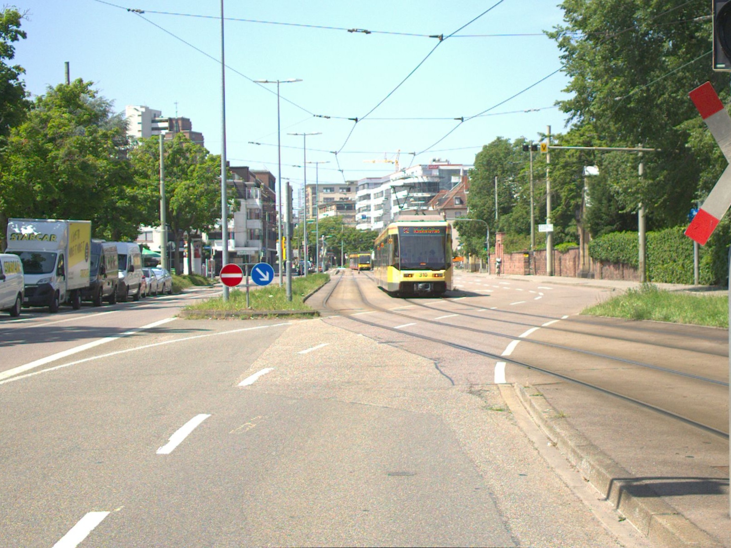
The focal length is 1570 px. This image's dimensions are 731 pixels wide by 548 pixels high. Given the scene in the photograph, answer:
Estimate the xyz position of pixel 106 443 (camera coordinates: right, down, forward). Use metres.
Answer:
(-2.11, 1.37, 12.82)

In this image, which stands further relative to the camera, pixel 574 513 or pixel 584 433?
pixel 584 433

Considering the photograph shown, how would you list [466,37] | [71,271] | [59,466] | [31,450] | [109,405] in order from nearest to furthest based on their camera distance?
[59,466]
[31,450]
[109,405]
[466,37]
[71,271]

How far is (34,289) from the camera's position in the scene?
47986 millimetres

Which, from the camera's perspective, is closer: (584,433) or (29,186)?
(584,433)

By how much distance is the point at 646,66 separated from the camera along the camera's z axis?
174 feet

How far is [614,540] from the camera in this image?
8.32 meters

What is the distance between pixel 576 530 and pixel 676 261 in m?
63.1

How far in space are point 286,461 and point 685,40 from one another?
44.1m

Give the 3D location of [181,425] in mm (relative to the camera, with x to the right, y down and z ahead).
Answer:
(-1643, 1348, 14007)

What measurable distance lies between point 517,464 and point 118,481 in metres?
2.83

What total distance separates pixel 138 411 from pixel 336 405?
1957mm

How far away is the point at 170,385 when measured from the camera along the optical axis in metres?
18.2

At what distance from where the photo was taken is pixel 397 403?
1571 centimetres

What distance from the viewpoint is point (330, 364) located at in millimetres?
21464

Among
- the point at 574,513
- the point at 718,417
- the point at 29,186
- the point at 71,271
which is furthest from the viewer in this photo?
the point at 29,186

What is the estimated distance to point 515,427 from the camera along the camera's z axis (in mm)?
13539

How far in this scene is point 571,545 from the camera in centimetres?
810

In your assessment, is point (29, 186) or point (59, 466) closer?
point (59, 466)

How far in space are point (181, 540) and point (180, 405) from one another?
7.48 meters

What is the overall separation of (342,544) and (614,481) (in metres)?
2.31

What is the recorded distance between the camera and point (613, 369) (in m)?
19.3

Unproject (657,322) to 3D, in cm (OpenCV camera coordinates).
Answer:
(602, 99, 3218)
